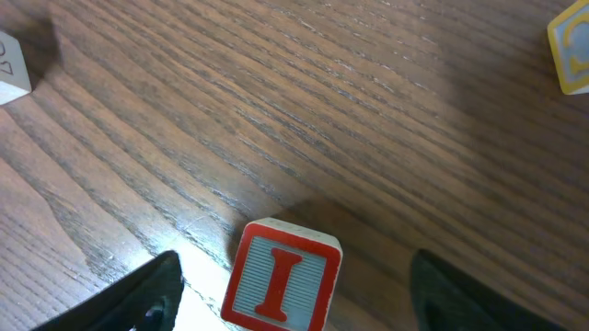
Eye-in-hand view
Q1. To stop the cube at [15, 83] from being pushed sideways into the block at [279, 294], which side of the cube at [15, 83] should a stopper go on, left or right, as the camera sees it?
[A] right [B] left
A1. A

Q2. Which would a lidar pulse from the camera bounce back from sooner: the cube at [15, 83] or the block at [279, 294]?
[A] the block [B] the cube
A2. A

Q3. Of two statements, 'the cube at [15, 83] is left of the centre' and 'the cube at [15, 83] is right of the centre', which is false, the first or the second?
[A] the first [B] the second
A3. B

Q4. Suppose a cable pulls the block at [279, 294] and the cube at [15, 83] toward the lens at the same speed. Does the block at [279, 294] arrive first?
[A] no [B] yes
A4. B

